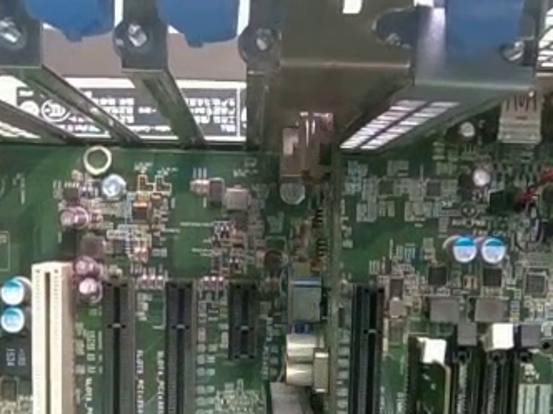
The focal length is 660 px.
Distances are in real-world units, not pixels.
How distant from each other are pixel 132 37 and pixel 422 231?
13.7 cm

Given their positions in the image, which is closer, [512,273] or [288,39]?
[288,39]

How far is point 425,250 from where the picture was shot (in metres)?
0.219

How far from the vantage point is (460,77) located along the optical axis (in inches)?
4.38

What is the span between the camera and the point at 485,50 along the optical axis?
0.108m

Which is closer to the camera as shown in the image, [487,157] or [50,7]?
[50,7]

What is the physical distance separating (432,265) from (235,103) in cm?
10.0

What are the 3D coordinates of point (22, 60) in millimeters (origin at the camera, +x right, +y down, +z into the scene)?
(-41, -23, 108)

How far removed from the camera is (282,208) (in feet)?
0.715

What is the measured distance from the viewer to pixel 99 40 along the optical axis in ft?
0.351

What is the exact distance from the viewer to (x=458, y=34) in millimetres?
104

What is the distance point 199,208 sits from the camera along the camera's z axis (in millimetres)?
216

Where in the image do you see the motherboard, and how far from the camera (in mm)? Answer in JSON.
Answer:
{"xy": [533, 258], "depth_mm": 221}

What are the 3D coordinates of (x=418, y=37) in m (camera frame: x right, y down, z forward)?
(0.023, -0.027, 0.109)

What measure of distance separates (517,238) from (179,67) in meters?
0.147

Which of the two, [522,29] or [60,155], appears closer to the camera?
[522,29]

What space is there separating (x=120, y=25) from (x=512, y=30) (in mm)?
60

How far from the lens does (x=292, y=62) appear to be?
0.112 metres
